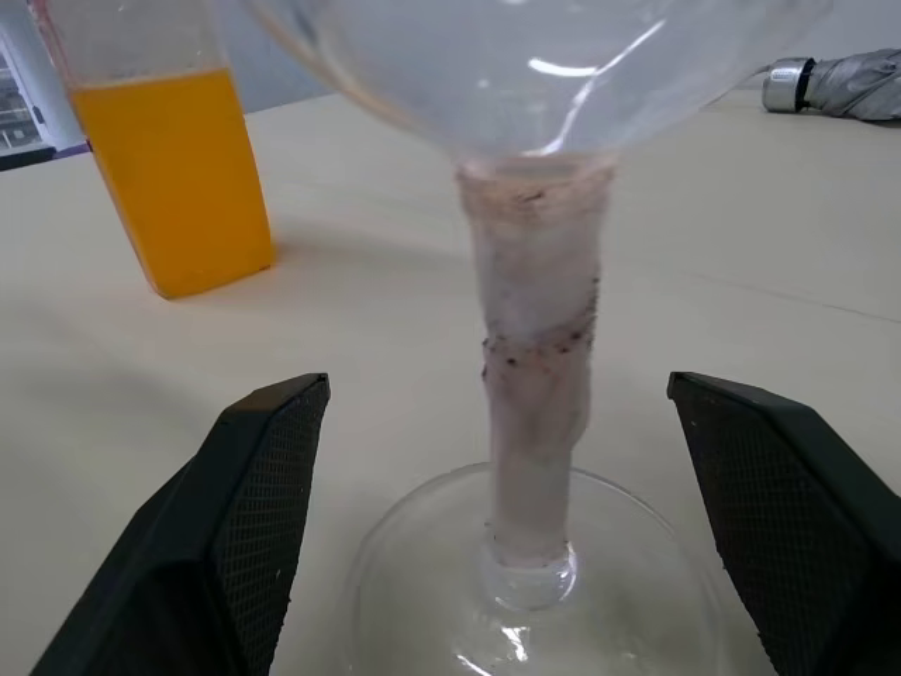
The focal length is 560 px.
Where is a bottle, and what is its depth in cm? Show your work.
Pixel: (142, 64)
Edge pixels: (95, 155), (238, 100)
Size in pixels = √((238 − 95)² + (155 − 100)²) = 153 px
Actual size ≈ 5.8 cm
Distance = focal length × actual size ÷ size in pixels = 560 × 5.8 ÷ 153 = 21.2 cm
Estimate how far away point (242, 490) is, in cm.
6.3
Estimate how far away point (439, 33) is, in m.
0.091
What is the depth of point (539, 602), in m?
0.103
